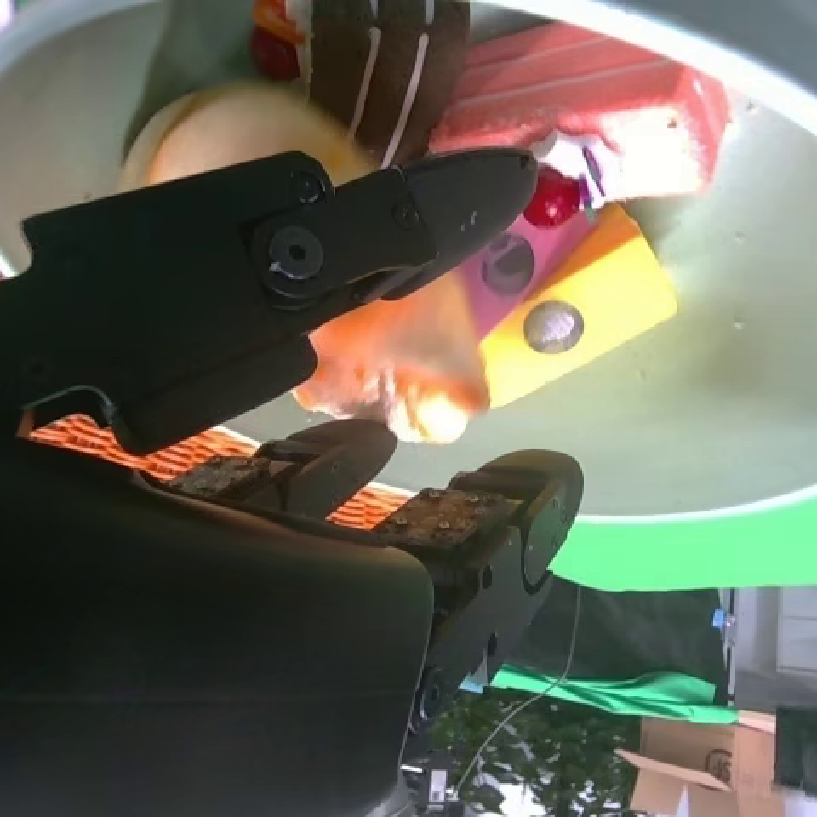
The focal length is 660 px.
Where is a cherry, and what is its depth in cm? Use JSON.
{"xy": [559, 199], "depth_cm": 15.4}
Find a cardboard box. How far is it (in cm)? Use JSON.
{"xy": [720, 766], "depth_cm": 194.8}
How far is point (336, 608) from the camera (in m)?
0.07
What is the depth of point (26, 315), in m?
0.07
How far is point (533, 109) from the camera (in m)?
0.14
